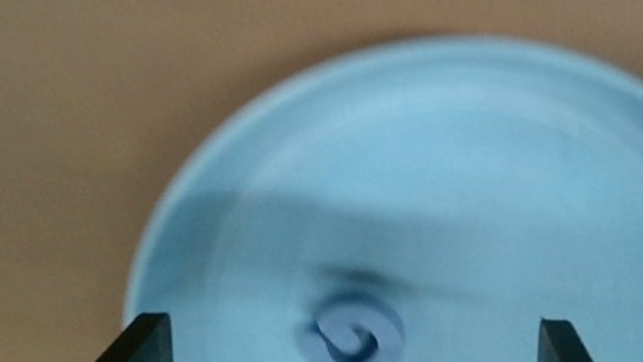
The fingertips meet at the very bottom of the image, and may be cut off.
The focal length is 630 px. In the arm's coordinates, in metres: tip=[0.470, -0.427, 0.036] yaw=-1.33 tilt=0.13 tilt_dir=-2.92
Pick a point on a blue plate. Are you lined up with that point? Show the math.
Blue plate: pixel (457, 190)
Spot straight below the gripper: (363, 282)
Error right in the image ≈ 0.030 m
Error up in the image ≈ 0.031 m
Image right, in the arm's axes = (cos(yaw), sin(yaw)) = (cos(-1.33), sin(-1.33)) = (0.238, -0.971)
Image up, in the arm's axes = (-sin(yaw), cos(yaw)) = (0.971, 0.238)
Move = error right × image right + error up × image up = 0.030 × (0.238, -0.971) + 0.031 × (0.971, 0.238) = (0.037, -0.022) m
New position = tip + move = (0.470, -0.427) + (0.037, -0.022) = (0.507, -0.449) m
Distance to move = √(0.037² + (-0.022)²) = 0.043 m
Lined up (within 0.02 m)? 0.043 ≥ 0.02, so no
